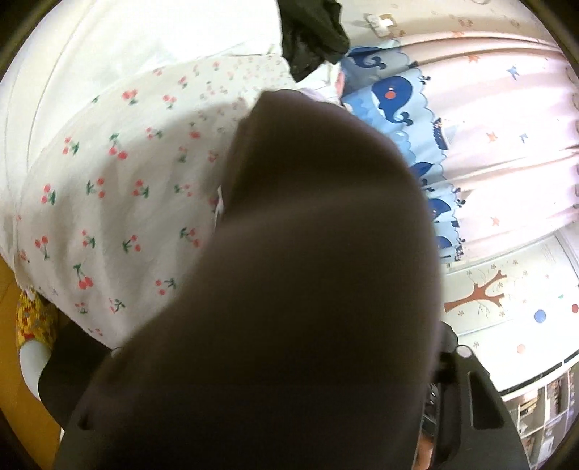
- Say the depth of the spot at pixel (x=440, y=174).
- About 1.10 m
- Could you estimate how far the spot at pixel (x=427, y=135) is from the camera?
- About 0.95 m
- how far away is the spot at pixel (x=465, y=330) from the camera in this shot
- About 1.30 m
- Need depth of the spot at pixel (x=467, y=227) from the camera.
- About 1.25 m
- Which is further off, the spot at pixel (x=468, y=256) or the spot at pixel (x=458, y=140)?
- The spot at pixel (x=468, y=256)
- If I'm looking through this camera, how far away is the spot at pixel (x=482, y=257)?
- About 1.45 m
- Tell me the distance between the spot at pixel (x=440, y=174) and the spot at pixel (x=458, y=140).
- About 0.26 m
